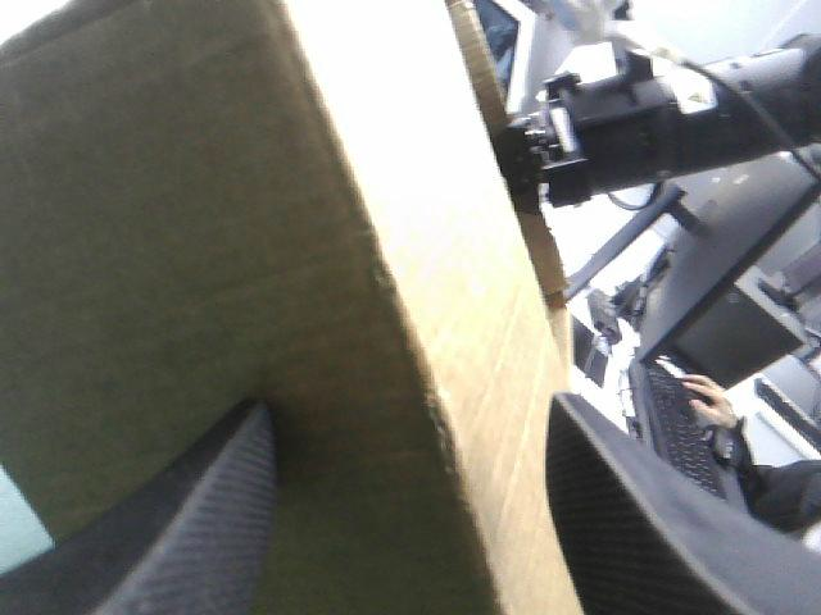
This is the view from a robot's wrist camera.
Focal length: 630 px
Q: Identify whether the end effector should move up or down in the wrist image to point at the brown cardboard box at pixel x=258, y=204.
[A] down
[B] up
A: [B]
Q: In order to align with the brown cardboard box at pixel x=258, y=204, should the arm translate left or right?
[A] left
[B] right
A: [A]
